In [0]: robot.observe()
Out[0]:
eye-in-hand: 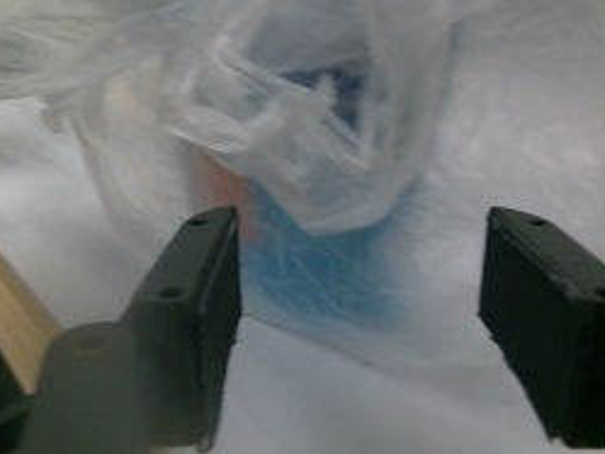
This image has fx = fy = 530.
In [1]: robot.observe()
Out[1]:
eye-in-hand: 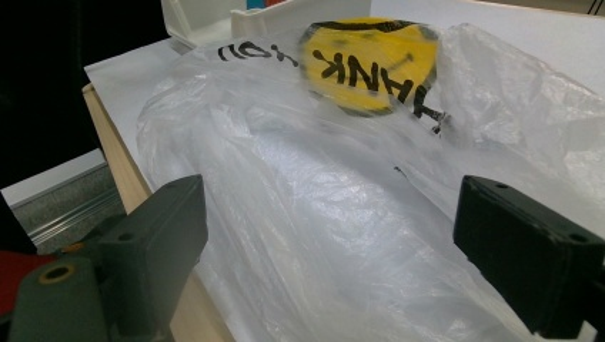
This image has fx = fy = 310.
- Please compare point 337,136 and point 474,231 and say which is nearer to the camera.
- point 474,231
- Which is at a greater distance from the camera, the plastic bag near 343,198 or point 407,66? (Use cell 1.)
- the plastic bag near 343,198
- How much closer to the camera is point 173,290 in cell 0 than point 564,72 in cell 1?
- 214 millimeters
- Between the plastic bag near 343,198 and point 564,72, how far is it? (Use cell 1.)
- approx. 258 millimeters
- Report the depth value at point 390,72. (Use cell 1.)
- approx. 191 millimeters
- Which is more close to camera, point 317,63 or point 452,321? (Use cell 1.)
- point 452,321
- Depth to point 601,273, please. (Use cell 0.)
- approx. 79 millimeters
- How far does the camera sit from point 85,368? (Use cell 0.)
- approx. 65 millimeters
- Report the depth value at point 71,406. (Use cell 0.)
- approx. 58 millimeters
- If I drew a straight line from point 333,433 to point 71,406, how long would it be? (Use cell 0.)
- approx. 175 millimeters
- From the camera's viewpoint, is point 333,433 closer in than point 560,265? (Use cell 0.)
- no
